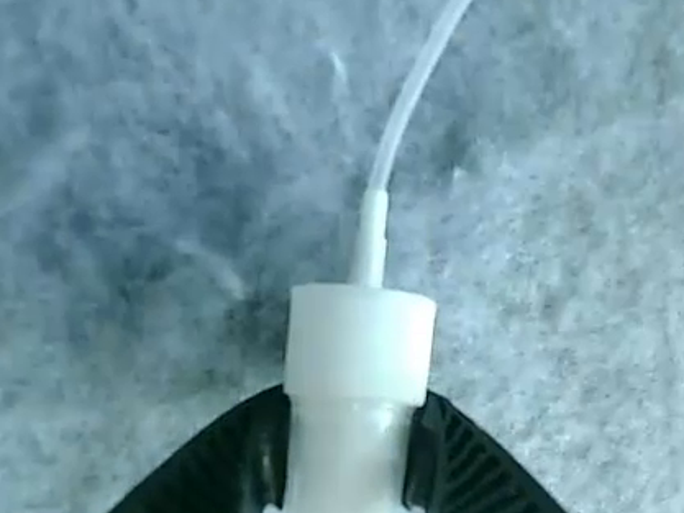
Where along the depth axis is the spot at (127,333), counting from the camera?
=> Close to 11.1 cm.
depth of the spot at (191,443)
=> Looks like 10.4 cm.
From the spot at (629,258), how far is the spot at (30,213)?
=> The distance is about 12.2 cm.
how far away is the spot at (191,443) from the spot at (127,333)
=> Roughly 2.0 cm.
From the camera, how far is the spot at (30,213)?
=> Roughly 9.8 cm from the viewpoint.
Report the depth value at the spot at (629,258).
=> I'd say 16.2 cm.
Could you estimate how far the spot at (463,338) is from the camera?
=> About 14.6 cm.
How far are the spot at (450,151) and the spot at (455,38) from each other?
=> Best guess: 1.9 cm.
